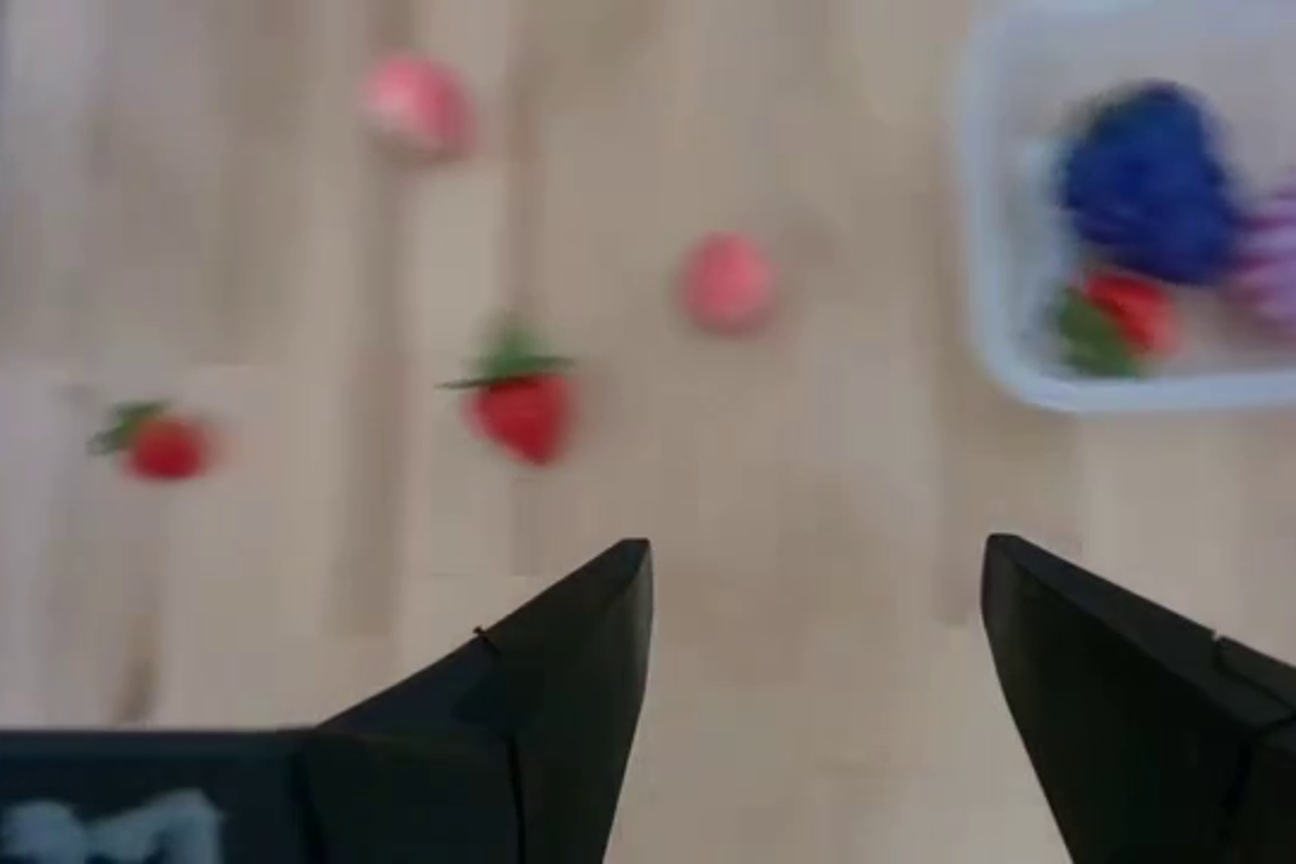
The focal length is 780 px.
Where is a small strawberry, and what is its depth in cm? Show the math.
Pixel: (522, 387)
Edges: (485, 359), (563, 440)
Size in the image = sqrt((563 - 485)^2 + (440 - 359)^2) = 112 px
True size: about 3.8 cm
Distance = focal length * true size / size in the image = 780 * 3.8 / 112 = 26.5 cm
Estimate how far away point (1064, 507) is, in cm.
25.6
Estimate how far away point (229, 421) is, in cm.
29.1
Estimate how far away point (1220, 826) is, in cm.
6.0
